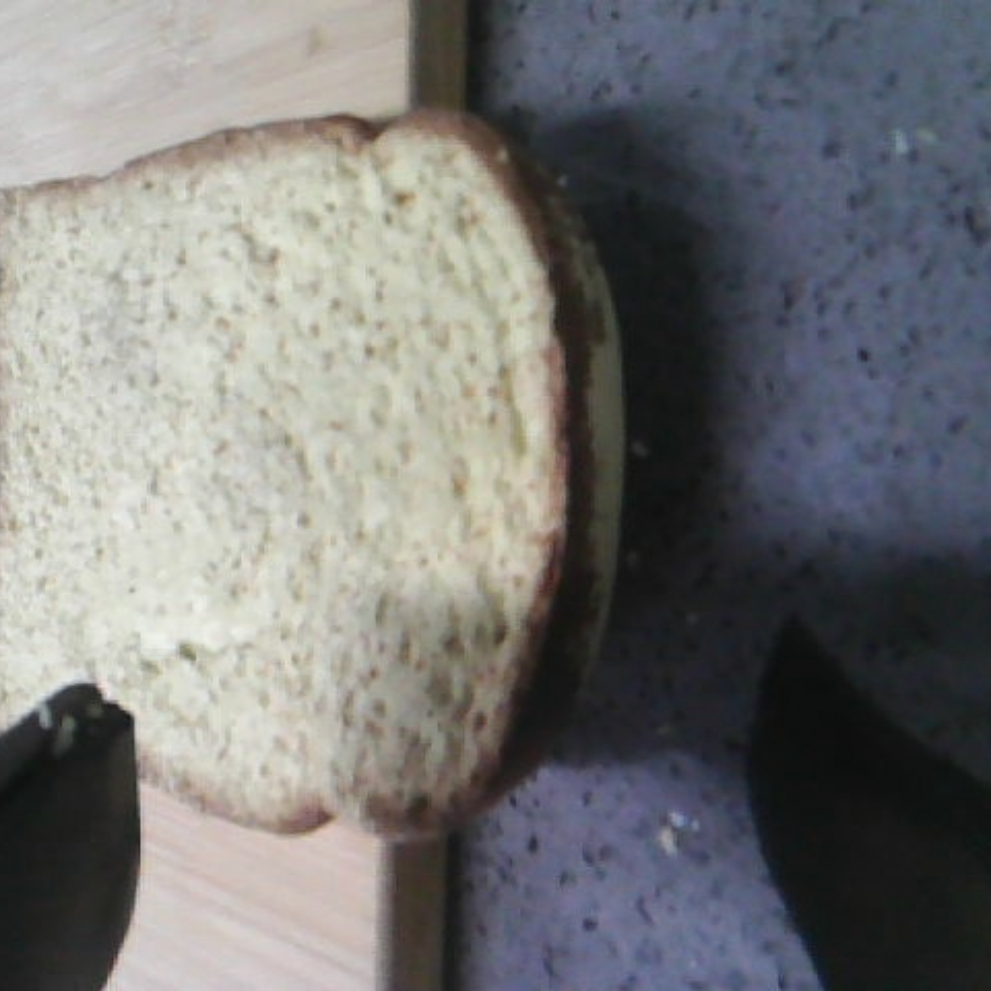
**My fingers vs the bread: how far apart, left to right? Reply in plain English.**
For the bread: 0.8 inches left.

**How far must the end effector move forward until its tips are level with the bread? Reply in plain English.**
Looks like 2.2 inches.

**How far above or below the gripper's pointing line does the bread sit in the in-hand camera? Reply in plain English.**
Offset is 1.0 inches up.

